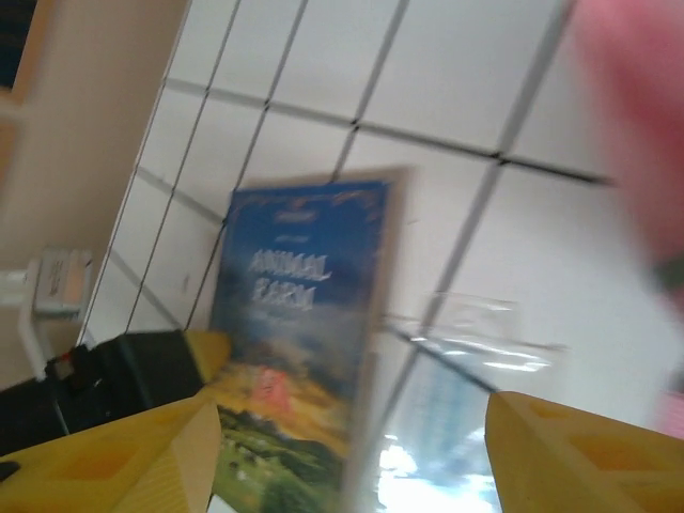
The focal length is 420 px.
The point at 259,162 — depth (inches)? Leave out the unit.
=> 12.8
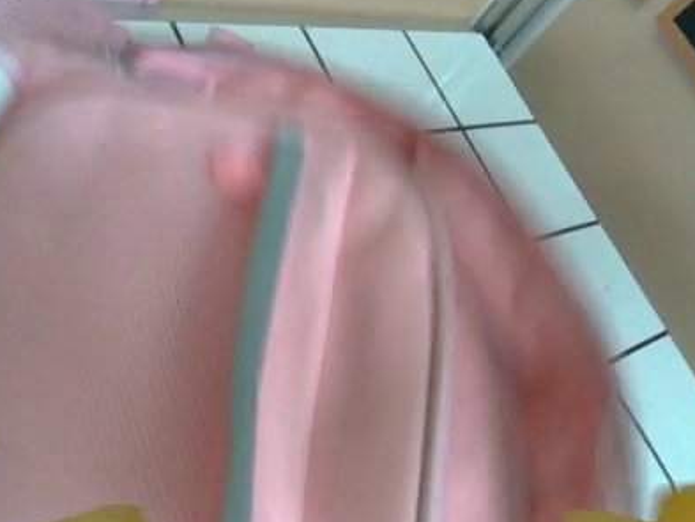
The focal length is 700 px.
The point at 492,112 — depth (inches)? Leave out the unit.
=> 22.3
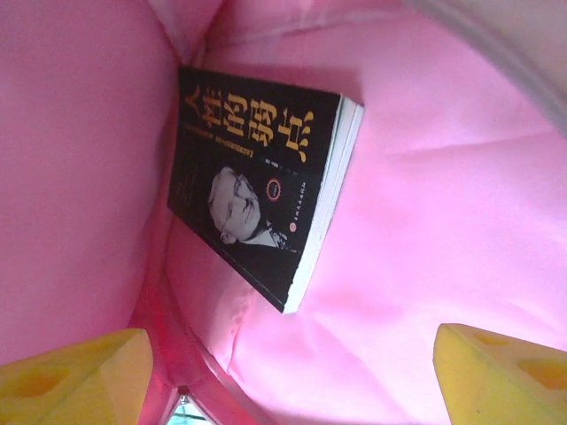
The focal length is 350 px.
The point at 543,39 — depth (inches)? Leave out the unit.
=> 5.1
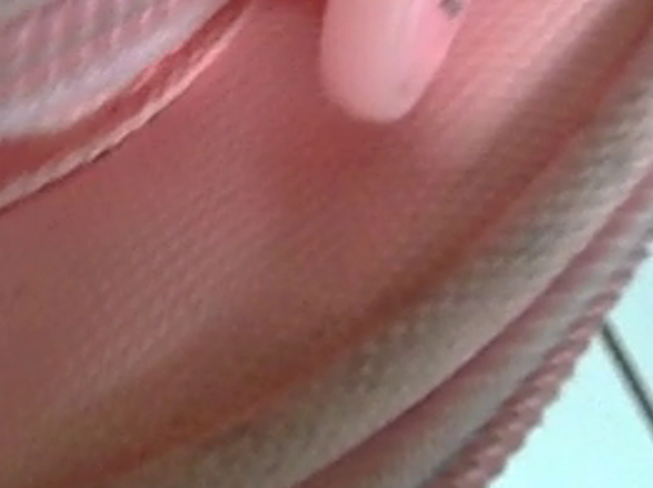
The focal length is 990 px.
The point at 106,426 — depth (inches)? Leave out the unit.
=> 3.0
